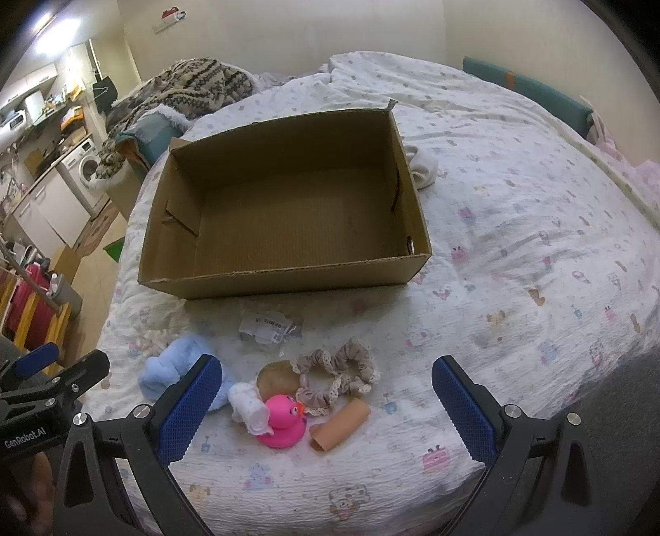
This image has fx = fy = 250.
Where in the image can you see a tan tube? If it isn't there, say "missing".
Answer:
342,425
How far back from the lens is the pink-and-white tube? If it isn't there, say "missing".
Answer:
missing
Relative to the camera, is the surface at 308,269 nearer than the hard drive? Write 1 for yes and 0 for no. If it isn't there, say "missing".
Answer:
missing
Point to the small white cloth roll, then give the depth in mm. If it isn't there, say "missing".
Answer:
249,406, 169 mm
